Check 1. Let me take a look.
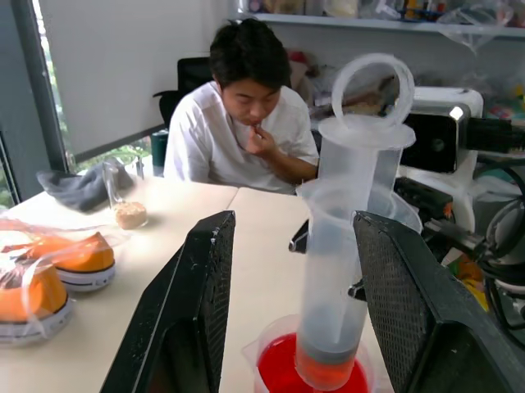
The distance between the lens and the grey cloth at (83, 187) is 24.0 inches.
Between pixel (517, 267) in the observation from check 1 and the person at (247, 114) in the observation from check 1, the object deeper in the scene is the person at (247, 114) in the observation from check 1.
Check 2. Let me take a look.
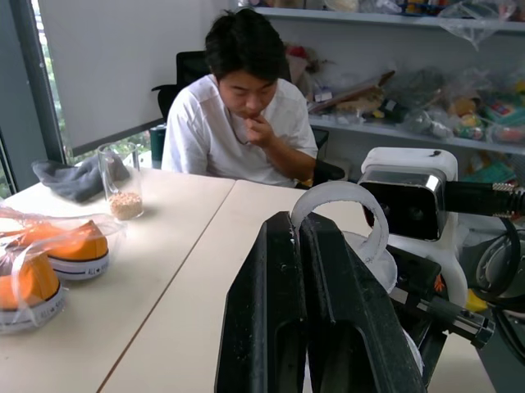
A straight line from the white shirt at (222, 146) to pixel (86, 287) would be 22.4 inches long.
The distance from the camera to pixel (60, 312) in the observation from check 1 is 14.0 inches.
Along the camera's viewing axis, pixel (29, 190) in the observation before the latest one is 30.8 inches out.
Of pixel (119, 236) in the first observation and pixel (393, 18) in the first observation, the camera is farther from pixel (393, 18) in the first observation.
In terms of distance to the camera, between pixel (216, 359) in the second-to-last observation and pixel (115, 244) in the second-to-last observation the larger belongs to pixel (115, 244) in the second-to-last observation.
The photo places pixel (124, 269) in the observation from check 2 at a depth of 17.3 inches.
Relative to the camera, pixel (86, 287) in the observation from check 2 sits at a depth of 15.8 inches.
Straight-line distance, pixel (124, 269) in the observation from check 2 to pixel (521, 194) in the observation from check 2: 17.2 inches.
